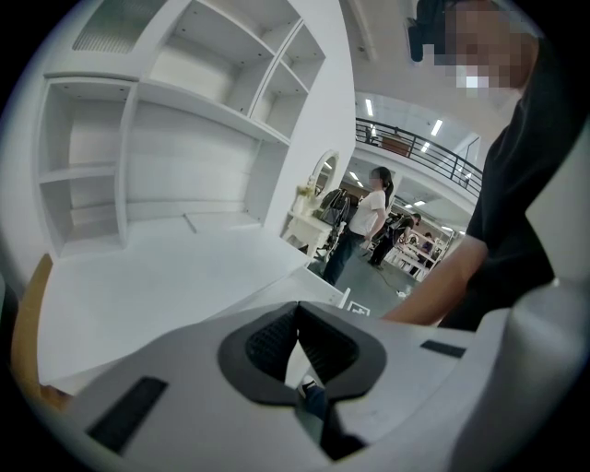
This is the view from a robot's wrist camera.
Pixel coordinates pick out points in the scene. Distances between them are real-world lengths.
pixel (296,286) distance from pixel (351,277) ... 2.1 metres
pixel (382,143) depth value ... 3.5 metres
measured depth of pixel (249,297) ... 0.4 metres
